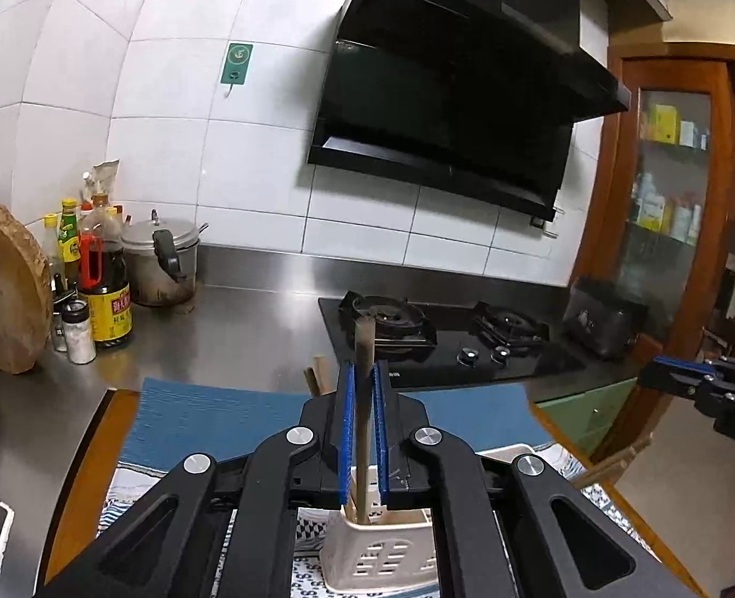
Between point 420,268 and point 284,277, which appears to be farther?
point 420,268

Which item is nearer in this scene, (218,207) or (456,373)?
(456,373)

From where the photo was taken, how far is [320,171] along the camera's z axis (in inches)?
35.14

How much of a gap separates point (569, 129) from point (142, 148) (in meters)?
1.42

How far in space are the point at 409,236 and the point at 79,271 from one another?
912 millimetres

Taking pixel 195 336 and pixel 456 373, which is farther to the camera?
pixel 456 373

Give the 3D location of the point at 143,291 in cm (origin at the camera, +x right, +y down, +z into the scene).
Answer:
(-52.8, -1.3, 66.0)

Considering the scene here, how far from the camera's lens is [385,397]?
9.8cm

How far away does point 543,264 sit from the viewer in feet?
4.09

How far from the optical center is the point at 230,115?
759mm

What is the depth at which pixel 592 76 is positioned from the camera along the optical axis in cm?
62.9

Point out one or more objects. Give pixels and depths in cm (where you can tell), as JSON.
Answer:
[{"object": "brown chopstick", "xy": [363, 423]}, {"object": "white slotted utensil holder", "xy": [382, 552], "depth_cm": 20.3}]

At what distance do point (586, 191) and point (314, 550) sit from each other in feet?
5.06

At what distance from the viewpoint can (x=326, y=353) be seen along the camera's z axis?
71.1 cm

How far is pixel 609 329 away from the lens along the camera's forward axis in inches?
35.20

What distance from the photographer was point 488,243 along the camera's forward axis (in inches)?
44.65

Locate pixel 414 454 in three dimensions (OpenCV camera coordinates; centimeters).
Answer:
(1.2, 3.9, 7.7)

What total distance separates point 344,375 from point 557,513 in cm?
7.9
